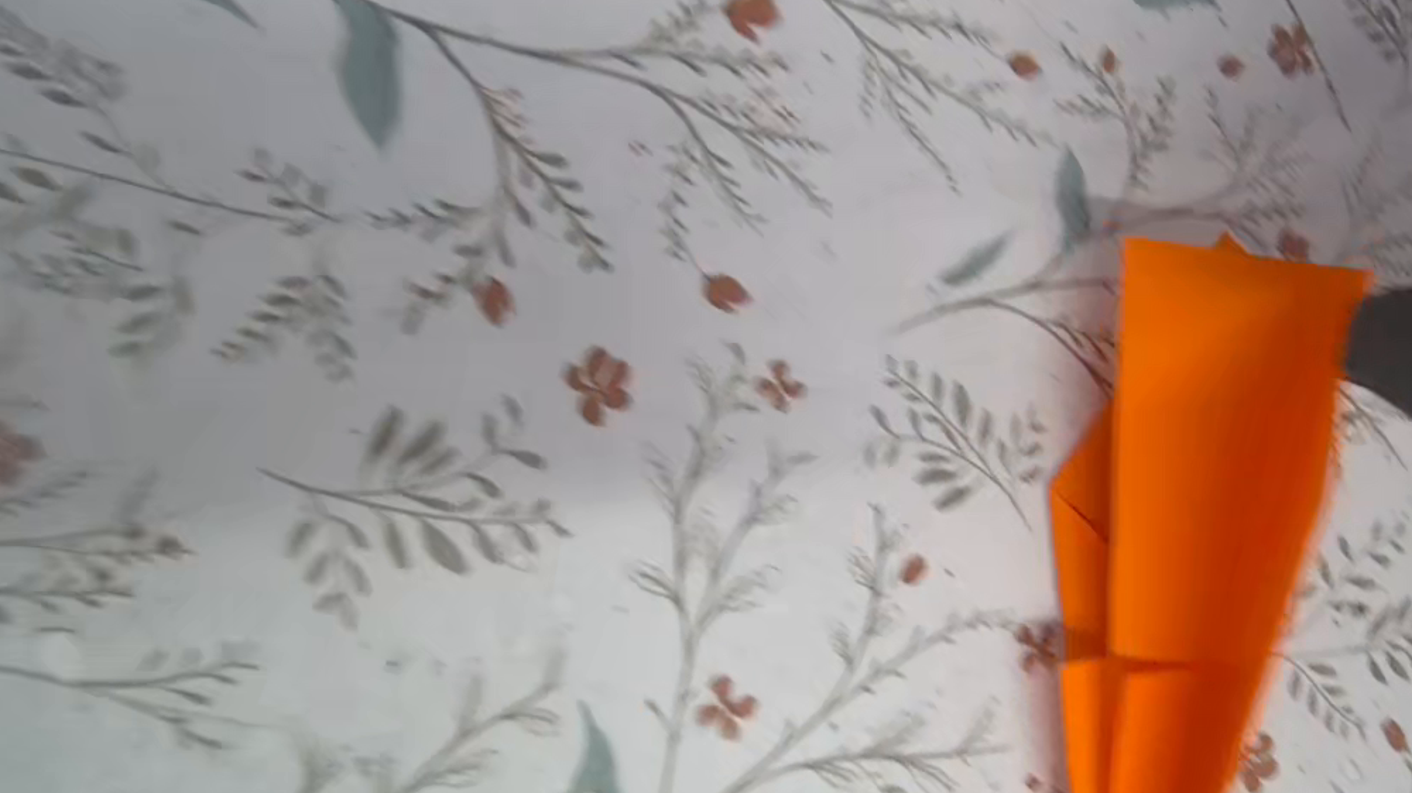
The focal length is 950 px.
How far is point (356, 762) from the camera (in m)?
0.208
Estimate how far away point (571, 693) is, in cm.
22.0
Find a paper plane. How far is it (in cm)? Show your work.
Location: (1188, 505)
Endpoints: (1062, 616), (1269, 677)
Size in the image = √((1269 - 1062)² + (677 - 616)²) = 216 px
Real size ≈ 5.4 cm
Distance from the camera = focal length · real size / size in the image = 950 · 5.4 / 216 = 23.8 cm
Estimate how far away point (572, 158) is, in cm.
23.9
